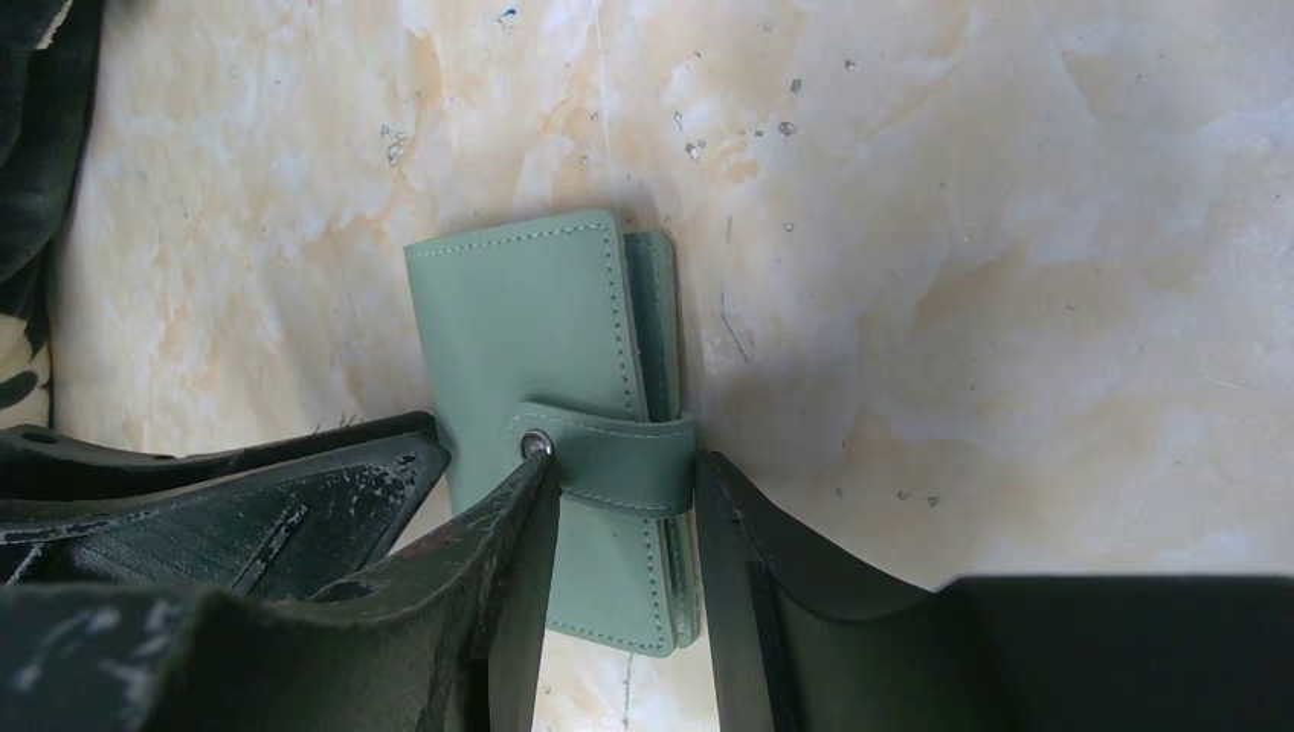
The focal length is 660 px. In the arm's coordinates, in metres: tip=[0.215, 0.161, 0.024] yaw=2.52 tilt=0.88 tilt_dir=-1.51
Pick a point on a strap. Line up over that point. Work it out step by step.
Strap: at (612, 459)
Going straight down, the gripper lands at: (630, 461)
Gap right in the picture ≈ -0.001 m
Gap up in the picture ≈ 0.001 m
Picture right, in the arm's axes = (cos(yaw), sin(yaw)) = (cos(2.52), sin(2.52)) = (-0.813, 0.582)
Picture up, in the arm's axes = (-sin(yaw), cos(yaw)) = (-0.582, -0.813)
Move = gap right × picture right + gap up × picture up = -0.001 × (-0.813, 0.582) + 0.001 × (-0.582, -0.813) = (0.000, -0.001) m
Target = tip + move = (0.215, 0.161) + (0.000, -0.001) = (0.215, 0.160) m
Distance to move = √(0.000² + (-0.001)²) = 0.001 m
Lined up already (within 0.02 m)? 0.001 < 0.02, so yes
